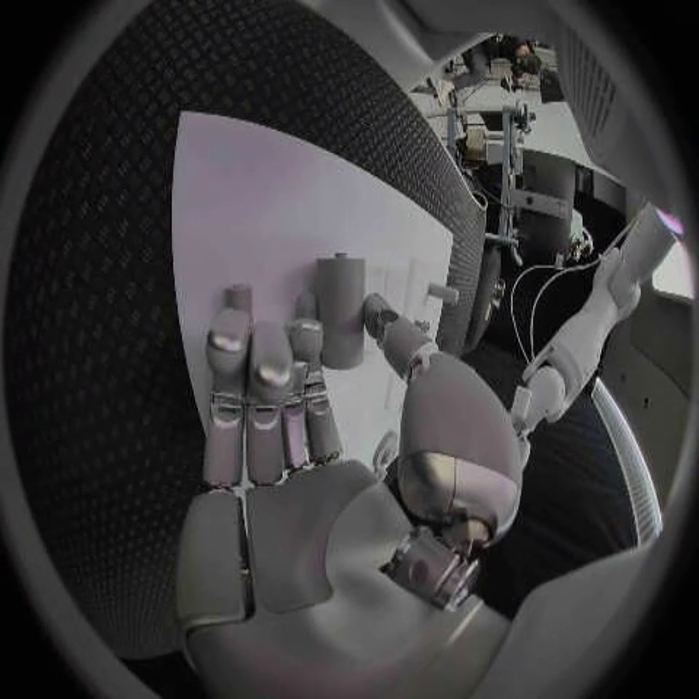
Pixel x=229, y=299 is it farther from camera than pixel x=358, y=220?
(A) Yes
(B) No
B
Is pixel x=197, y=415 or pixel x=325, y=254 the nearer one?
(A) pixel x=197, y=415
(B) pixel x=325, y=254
A
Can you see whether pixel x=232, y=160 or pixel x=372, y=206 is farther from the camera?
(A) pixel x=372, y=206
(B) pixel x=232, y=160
A
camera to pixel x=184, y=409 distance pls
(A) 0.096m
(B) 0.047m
A
